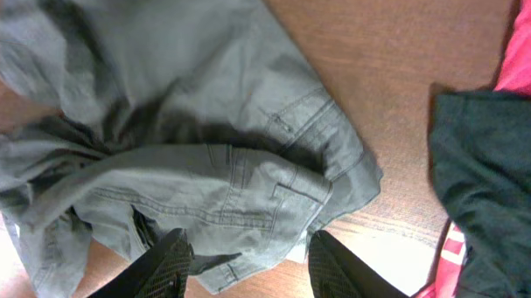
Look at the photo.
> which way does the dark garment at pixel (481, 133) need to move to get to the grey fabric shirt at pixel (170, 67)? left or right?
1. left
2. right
1. left
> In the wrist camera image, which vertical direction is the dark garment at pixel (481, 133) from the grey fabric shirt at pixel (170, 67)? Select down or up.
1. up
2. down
2. down
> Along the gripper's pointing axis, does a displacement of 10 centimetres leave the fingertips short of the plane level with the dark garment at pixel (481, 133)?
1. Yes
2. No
1. Yes
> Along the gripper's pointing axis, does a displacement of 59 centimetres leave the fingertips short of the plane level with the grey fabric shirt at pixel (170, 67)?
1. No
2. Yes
1. No
